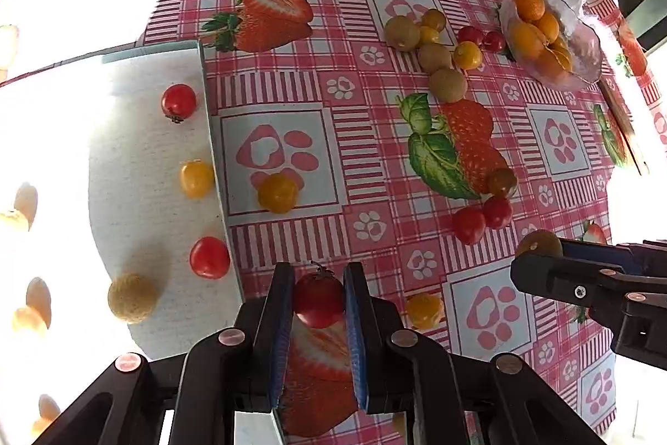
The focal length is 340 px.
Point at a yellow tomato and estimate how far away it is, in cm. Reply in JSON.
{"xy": [195, 175], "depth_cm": 16.9}
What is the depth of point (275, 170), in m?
0.197
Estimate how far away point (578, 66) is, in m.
0.271
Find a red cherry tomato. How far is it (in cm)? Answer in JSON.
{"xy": [210, 257], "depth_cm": 15.9}
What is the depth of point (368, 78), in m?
0.229
